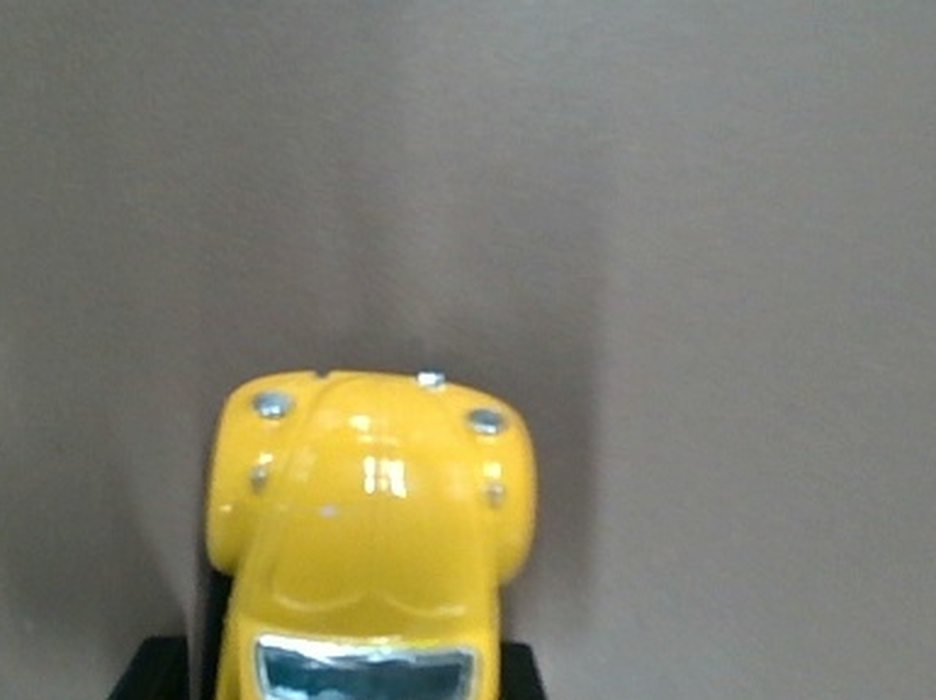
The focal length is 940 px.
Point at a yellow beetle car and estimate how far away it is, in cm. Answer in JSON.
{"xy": [373, 497], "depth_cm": 12.0}
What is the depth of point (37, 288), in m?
0.142
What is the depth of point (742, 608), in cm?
15.4
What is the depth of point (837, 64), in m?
0.147
